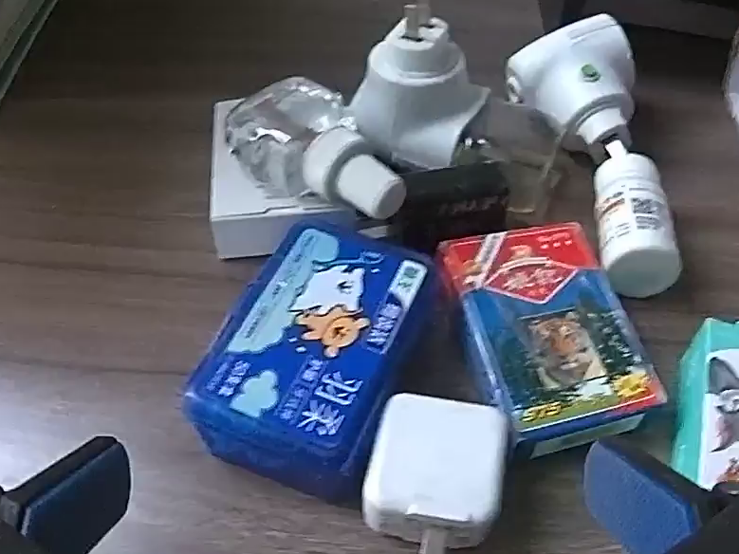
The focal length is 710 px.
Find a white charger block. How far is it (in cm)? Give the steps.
Position in the image: (434, 474)
Edge pixels: (364, 480), (500, 501)
Apparent span = √((500 - 364)² + (501 - 480)²) = 138 px
True span ≈ 4.1 cm
Distance from the camera = focal length · true span / apparent span = 710 · 4.1 / 138 = 21.1 cm
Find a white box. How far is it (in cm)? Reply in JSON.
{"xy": [249, 222], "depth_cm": 27.6}
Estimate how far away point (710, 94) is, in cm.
36.6
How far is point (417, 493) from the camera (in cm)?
19.9
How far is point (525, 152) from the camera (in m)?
0.299
